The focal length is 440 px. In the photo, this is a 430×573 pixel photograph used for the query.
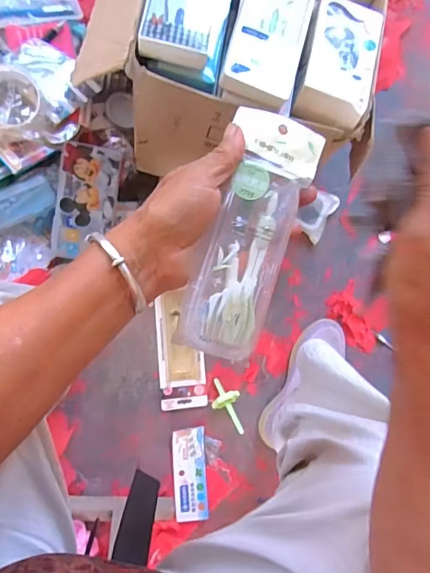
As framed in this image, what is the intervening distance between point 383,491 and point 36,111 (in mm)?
631

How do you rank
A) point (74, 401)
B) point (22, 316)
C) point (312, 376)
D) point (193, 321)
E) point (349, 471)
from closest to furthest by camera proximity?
point (22, 316) → point (193, 321) → point (349, 471) → point (312, 376) → point (74, 401)

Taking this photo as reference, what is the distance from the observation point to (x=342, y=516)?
0.34 m

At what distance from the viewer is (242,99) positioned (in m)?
0.51

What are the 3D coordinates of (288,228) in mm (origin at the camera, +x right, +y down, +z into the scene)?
(51, -40, 305)

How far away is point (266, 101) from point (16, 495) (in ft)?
1.49

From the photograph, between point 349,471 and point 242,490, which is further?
point 242,490

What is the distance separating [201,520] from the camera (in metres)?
0.73

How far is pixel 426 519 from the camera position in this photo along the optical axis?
0.26 metres

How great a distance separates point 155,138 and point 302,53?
0.22 metres

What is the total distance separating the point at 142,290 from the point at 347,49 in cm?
41.8

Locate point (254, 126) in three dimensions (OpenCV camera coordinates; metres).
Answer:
(0.028, -0.114, 0.313)

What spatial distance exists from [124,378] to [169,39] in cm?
50.6

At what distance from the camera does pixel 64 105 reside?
2.217 feet

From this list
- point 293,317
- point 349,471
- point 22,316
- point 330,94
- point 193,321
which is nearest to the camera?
point 22,316

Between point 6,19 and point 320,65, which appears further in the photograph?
point 6,19

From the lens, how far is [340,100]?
0.51 meters

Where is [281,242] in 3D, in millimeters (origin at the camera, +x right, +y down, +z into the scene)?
(46, -30, 304)

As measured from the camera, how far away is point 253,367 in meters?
0.76

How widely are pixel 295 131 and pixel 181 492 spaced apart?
0.62m

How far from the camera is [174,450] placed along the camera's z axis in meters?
0.74

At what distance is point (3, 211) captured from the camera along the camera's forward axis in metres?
0.67

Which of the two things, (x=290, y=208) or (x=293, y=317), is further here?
(x=293, y=317)
